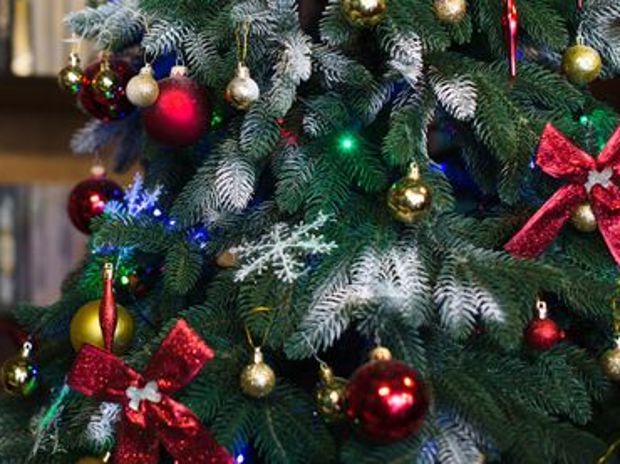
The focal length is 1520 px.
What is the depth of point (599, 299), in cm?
154.1
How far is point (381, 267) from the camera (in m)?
1.531
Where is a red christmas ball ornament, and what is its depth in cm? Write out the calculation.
Position in the image: (387, 401)
Edge pixels: (359, 369), (416, 431)
Span in the image = √((416 − 359)² + (431 − 369)²) = 84 px
Real span ≈ 8.0 cm
Distance = focal length × real span ÷ span in the image = 1520 × 8.0 ÷ 84 = 144.8 cm
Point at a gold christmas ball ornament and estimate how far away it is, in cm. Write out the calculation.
Position in the image: (94, 332)
Edge pixels: (69, 325), (133, 330)
Span in the image = √((133 − 69)² + (330 − 325)²) = 64 px
Real span ≈ 6.8 cm
Distance = focal length × real span ÷ span in the image = 1520 × 6.8 ÷ 64 = 161.5 cm
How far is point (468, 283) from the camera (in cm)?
150.6
